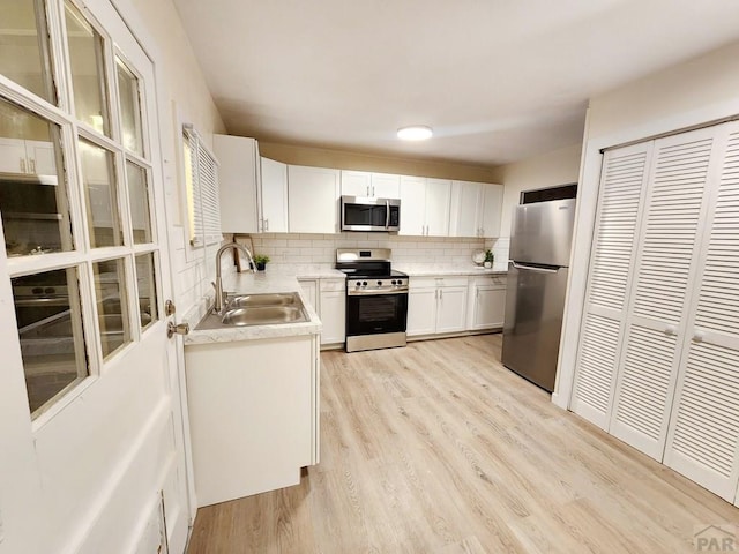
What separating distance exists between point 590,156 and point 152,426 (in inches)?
114

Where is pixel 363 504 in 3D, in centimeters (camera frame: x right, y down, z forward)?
(-3, 115, 149)

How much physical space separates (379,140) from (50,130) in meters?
2.87

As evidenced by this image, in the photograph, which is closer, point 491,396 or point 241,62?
point 241,62

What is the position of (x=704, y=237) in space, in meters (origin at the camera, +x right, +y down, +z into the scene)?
(1.81, -0.21, 1.59)

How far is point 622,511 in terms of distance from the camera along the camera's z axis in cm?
147

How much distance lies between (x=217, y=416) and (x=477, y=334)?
11.4 feet

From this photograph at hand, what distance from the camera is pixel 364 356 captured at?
3271 mm

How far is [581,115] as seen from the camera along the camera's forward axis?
7.84ft

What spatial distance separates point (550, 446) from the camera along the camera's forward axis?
1921 millimetres

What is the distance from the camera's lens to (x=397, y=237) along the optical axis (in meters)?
3.99

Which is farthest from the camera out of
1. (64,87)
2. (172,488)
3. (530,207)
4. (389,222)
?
(389,222)

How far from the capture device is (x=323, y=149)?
3.51 m

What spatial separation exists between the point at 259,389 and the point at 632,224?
245 cm

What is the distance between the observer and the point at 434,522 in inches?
55.1

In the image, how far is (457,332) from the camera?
394 cm

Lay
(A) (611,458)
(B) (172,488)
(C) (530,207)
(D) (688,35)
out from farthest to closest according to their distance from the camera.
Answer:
(C) (530,207)
(A) (611,458)
(D) (688,35)
(B) (172,488)

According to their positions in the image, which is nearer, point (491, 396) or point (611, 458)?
point (611, 458)

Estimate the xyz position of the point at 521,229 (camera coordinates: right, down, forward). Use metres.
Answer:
(1.40, -0.44, 2.72)

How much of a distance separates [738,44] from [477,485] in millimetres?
2586

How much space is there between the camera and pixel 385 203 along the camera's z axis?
3.46 m

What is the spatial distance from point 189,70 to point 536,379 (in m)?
3.37
